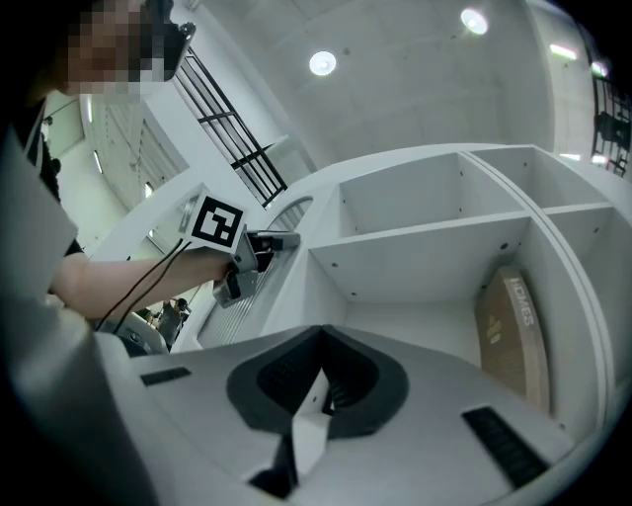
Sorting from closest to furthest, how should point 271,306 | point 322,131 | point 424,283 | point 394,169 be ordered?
point 271,306, point 424,283, point 394,169, point 322,131

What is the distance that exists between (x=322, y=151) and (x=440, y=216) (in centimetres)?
428.0

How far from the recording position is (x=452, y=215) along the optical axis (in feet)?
1.387

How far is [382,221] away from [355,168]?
46.01 inches

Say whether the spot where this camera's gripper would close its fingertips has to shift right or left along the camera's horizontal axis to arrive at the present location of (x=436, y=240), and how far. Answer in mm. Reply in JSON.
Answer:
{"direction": "right", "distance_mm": 185}

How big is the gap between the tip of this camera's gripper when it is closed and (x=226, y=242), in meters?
0.145

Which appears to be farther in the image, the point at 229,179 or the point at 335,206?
the point at 229,179

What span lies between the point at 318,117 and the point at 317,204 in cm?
459.2

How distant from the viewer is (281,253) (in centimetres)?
30.9

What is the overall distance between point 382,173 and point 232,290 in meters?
0.504

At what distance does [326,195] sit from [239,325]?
1.305 feet

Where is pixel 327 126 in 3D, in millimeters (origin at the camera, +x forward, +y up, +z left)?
(3454, 3537, -171)

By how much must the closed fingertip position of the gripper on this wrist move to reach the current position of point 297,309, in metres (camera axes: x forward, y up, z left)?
(0.142, -0.049, 0.034)

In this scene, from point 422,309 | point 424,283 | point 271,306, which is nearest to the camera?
point 271,306

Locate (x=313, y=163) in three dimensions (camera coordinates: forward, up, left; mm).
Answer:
(3340, 2166, 190)

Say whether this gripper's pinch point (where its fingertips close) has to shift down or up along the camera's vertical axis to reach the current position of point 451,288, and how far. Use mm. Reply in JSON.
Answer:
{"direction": "down", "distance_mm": 26}

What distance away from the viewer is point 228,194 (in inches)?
59.20

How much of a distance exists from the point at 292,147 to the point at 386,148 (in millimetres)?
2580

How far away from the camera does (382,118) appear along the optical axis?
2.915m

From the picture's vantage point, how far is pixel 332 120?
3.299m

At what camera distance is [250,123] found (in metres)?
2.170

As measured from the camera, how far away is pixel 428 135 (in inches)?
110.23

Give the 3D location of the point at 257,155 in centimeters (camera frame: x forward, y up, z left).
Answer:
(216.8, 164.0, 109.3)

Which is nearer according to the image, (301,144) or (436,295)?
(436,295)

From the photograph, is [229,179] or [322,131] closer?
[229,179]

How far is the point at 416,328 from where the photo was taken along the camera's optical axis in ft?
0.968

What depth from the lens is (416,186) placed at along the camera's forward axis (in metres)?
0.413
